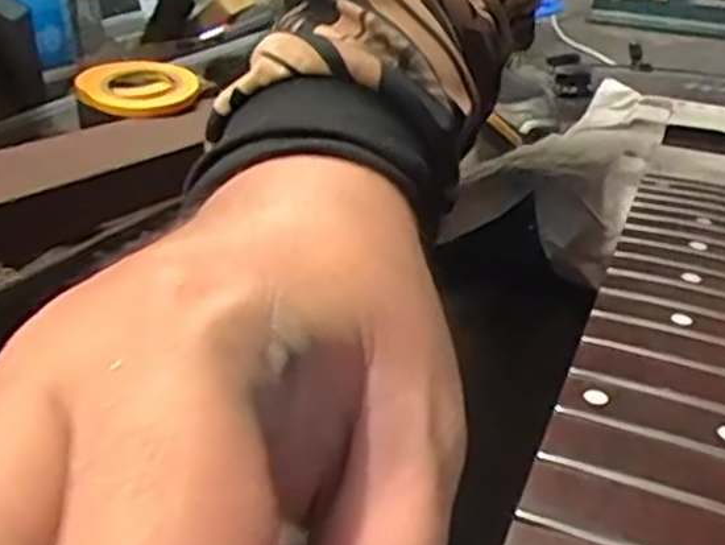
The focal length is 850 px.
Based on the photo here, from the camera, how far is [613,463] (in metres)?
0.202

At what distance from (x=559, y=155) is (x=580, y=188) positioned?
0.107 feet

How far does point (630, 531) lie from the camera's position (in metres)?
0.183

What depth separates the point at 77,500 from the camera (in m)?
0.106

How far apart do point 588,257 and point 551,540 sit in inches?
8.45

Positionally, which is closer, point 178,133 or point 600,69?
point 178,133

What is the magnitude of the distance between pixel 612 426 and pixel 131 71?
0.362 metres

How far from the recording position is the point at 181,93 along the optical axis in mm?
468

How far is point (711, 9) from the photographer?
36.52 inches

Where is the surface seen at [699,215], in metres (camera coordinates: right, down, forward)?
(0.132, -0.022, 0.330)

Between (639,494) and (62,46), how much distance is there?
528 millimetres

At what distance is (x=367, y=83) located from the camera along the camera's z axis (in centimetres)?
21.9

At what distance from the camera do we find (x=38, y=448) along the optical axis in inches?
4.47

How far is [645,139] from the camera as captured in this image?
427 mm

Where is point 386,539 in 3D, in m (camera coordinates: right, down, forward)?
(0.004, 0.043, 0.136)

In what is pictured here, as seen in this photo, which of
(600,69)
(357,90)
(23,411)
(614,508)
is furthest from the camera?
(600,69)

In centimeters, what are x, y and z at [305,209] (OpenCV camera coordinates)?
(-1.4, -1.5, 20.2)

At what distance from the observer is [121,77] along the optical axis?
475 mm

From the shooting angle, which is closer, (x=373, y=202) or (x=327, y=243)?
(x=327, y=243)

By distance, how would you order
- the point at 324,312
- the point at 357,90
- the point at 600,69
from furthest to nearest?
the point at 600,69 → the point at 357,90 → the point at 324,312

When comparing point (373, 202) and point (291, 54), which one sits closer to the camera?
point (373, 202)

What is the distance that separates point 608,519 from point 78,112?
1.411ft

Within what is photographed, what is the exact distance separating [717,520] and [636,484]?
18 mm
